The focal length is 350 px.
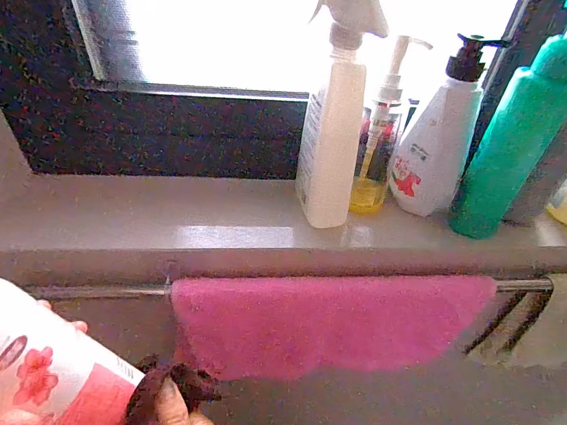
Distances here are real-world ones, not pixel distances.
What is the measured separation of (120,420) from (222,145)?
1.001 ft

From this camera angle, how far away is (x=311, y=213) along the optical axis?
0.391 meters

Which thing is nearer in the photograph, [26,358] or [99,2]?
[26,358]

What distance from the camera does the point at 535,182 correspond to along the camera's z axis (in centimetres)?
39.2

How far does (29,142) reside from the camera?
1.390 ft

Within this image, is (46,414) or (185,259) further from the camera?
(185,259)

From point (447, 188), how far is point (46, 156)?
473 millimetres

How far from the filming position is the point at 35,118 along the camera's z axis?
1.363ft

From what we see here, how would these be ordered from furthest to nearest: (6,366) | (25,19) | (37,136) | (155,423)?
1. (37,136)
2. (25,19)
3. (155,423)
4. (6,366)

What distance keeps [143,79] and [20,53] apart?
115 millimetres

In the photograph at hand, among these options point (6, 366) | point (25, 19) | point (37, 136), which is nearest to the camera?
point (6, 366)

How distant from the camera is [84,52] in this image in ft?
1.325

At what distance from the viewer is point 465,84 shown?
1.090 feet

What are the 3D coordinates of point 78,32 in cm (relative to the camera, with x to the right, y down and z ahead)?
(-21.6, -19.2, 39.3)

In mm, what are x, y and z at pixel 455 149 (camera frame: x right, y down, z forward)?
(194, -71, 376)

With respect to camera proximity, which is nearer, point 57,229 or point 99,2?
point 99,2

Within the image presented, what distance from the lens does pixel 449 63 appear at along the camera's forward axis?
0.333 meters

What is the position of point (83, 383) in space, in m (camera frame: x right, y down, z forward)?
(-0.120, 0.103, 0.223)

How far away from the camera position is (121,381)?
0.800ft

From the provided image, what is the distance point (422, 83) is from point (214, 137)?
25.0cm

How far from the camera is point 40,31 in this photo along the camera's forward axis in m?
0.384

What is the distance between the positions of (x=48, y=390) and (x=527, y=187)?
0.487 m

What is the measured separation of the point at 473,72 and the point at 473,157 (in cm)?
10.0
